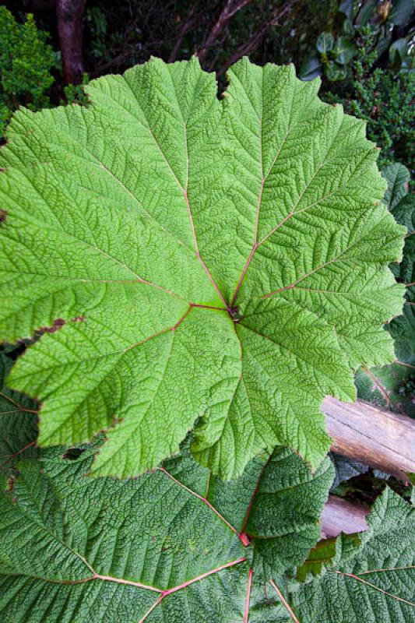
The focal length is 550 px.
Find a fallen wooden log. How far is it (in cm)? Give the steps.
Pixel: (342, 517)
Edge pixels: (321, 520), (368, 512)
Apparent size = sqrt((368 - 321)^2 + (520 - 512)^2) = 48 px
Physical size ≈ 13.0 cm
Distance = focal length * physical size / apparent size = 550 * 13.0 / 48 = 149.0 cm
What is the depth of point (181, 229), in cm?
114.5
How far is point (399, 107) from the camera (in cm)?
212.3
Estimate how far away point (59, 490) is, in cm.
116.6
